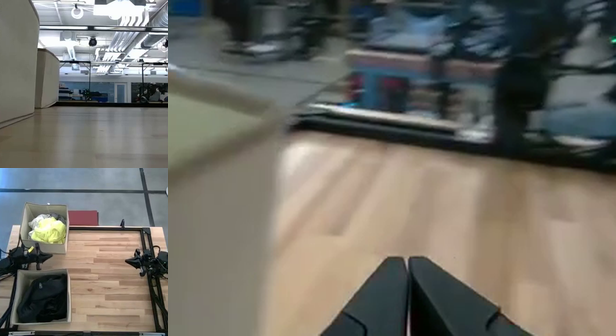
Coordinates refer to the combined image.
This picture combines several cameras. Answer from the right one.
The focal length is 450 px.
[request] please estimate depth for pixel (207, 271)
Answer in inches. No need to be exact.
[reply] 6 in.
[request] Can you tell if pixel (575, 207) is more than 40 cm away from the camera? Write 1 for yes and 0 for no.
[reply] 1
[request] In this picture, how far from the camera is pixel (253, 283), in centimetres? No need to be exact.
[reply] 18 cm.
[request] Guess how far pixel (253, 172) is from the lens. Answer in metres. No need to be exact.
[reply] 0.16 m.
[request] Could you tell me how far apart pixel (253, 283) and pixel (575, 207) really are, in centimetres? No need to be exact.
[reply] 52 cm.
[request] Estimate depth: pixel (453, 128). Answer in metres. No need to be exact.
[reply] 0.84 m.
